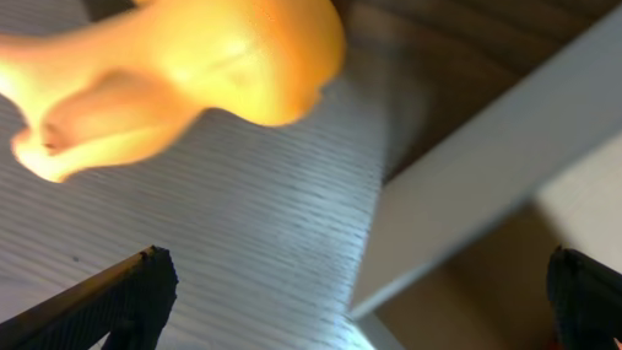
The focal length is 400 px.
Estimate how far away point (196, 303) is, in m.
0.23
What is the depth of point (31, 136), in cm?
15.6
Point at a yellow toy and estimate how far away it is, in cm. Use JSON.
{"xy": [226, 42], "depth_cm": 13.3}
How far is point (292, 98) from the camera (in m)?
0.15
